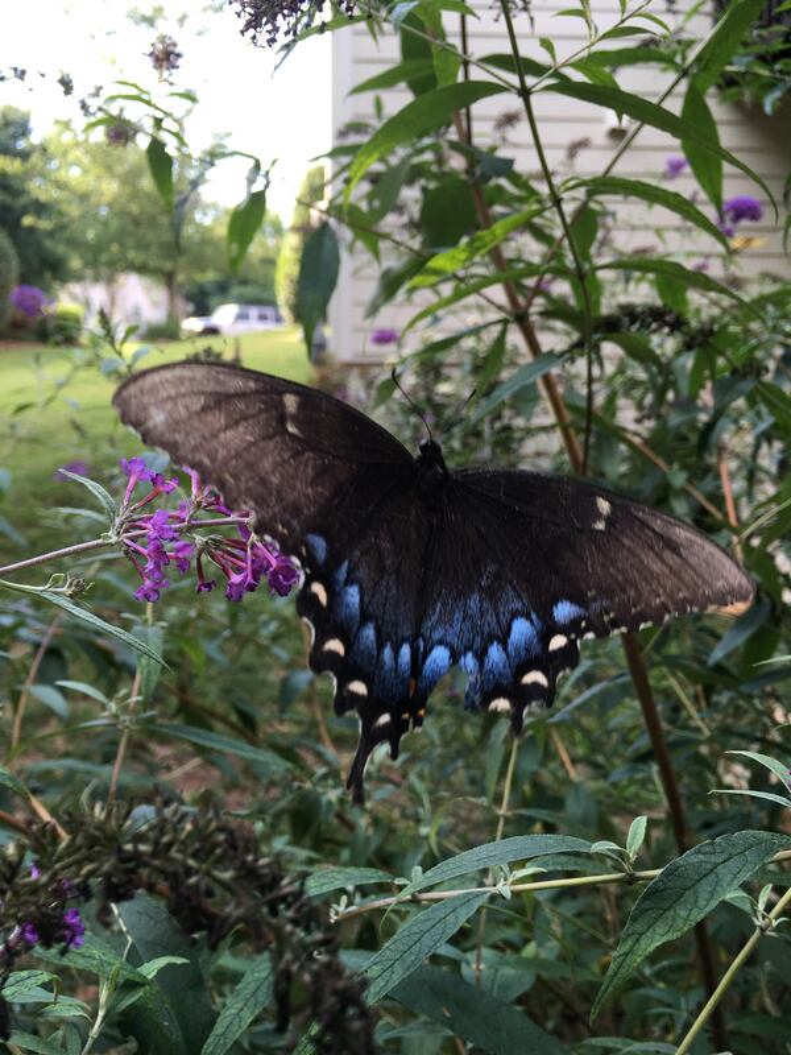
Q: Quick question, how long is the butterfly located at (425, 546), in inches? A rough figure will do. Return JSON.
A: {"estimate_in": 4}
